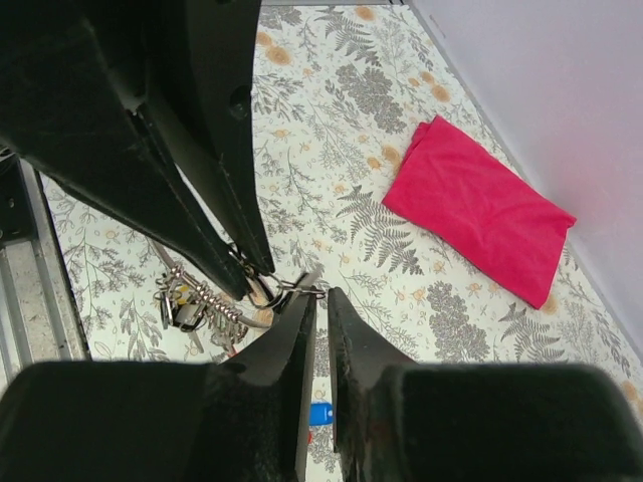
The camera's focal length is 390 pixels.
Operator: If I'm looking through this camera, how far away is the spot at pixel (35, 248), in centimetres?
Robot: 40.3 centimetres.
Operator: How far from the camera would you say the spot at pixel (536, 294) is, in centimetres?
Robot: 57.7 centimetres.
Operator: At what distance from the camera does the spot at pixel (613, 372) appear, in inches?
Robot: 23.1 inches.
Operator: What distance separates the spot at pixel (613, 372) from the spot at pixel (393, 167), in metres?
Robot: 0.454 metres.
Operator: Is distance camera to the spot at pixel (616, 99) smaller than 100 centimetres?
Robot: Yes.
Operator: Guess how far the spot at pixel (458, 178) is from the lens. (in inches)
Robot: 24.2 inches.
